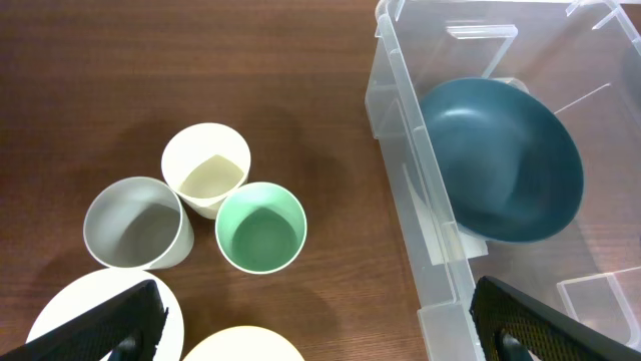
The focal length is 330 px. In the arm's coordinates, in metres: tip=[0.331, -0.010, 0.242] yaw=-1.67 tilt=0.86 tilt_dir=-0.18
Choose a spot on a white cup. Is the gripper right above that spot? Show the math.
White cup: at (205, 154)
Spot straight below the gripper: (294, 313)
Error right in the picture ~ -0.098 m
Error up in the picture ~ 0.150 m
Picture right, in the arm's axes = (cos(yaw), sin(yaw)) = (cos(-1.67), sin(-1.67)) = (-0.099, -0.995)
Picture up, in the arm's axes = (-sin(yaw), cos(yaw)) = (0.995, -0.099)
Move = error right * picture right + error up * picture up = -0.098 * (-0.099, -0.995) + 0.150 * (0.995, -0.099) = (0.159, 0.083) m
Goal = tip + move = (0.331, -0.010) + (0.159, 0.083) = (0.490, 0.073) m
Distance to move = sqrt(0.159**2 + 0.083**2) = 0.179 m
Lined up (within 0.02 m)? 0.179 >= 0.02, so no
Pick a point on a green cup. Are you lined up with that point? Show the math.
Green cup: at (261, 221)
Spot straight below the gripper: (294, 313)
Error right in the picture ~ -0.038 m
Error up in the picture ~ 0.092 m
Picture right, in the arm's axes = (cos(yaw), sin(yaw)) = (cos(-1.67), sin(-1.67)) = (-0.099, -0.995)
Picture up, in the arm's axes = (-sin(yaw), cos(yaw)) = (0.995, -0.099)
Move = error right * picture right + error up * picture up = -0.038 * (-0.099, -0.995) + 0.092 * (0.995, -0.099) = (0.095, 0.029) m
Goal = tip + move = (0.331, -0.010) + (0.095, 0.029) = (0.426, 0.019) m
Distance to move = sqrt(0.095**2 + 0.029**2) = 0.099 m
Lined up (within 0.02 m)? 0.099 >= 0.02, so no
